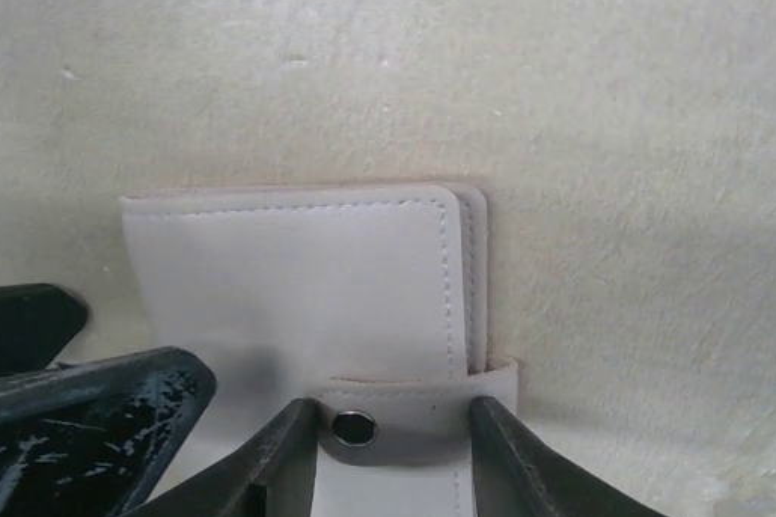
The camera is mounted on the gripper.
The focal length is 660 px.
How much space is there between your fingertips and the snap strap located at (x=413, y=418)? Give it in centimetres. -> That's about 0.8 cm.
